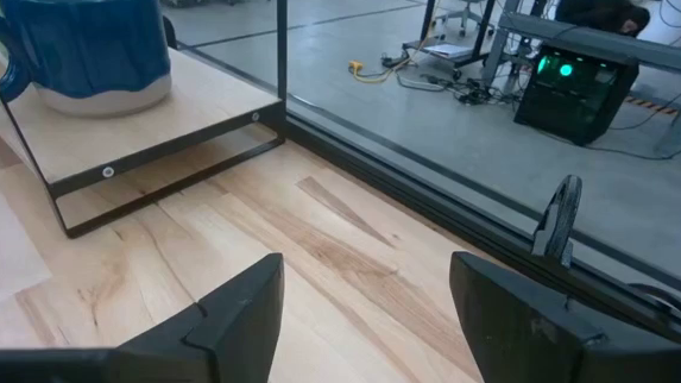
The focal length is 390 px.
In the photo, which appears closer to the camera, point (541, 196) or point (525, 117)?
point (541, 196)

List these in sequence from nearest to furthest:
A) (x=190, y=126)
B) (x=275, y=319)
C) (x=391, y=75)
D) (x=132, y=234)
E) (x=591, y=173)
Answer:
(x=275, y=319) → (x=132, y=234) → (x=190, y=126) → (x=591, y=173) → (x=391, y=75)

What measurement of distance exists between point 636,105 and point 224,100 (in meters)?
3.28

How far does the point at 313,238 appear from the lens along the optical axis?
281 millimetres

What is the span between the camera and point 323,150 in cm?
36.6

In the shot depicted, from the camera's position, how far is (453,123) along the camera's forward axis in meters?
2.50

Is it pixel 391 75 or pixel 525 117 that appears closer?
pixel 525 117

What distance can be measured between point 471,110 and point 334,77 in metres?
1.02

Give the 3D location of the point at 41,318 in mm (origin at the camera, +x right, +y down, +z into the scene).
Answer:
(-168, 71, 208)

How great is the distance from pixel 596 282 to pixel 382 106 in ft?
8.01

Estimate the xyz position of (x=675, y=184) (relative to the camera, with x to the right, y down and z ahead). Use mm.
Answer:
(1823, -35, 2130)

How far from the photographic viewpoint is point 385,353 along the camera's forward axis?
21.2 cm

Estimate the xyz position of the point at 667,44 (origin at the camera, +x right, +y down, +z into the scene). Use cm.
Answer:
(191.2, -85.9, 230.7)

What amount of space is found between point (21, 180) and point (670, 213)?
8.092 ft

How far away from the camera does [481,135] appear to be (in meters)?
2.40

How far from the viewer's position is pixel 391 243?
11.18 inches

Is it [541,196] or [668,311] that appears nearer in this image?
[668,311]

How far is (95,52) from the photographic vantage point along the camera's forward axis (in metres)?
0.28

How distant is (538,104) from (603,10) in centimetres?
62.1

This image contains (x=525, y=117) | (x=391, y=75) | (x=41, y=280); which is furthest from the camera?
(x=391, y=75)

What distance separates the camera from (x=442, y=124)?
247.1 cm

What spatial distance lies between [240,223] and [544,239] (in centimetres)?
21.5

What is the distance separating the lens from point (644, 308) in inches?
9.30
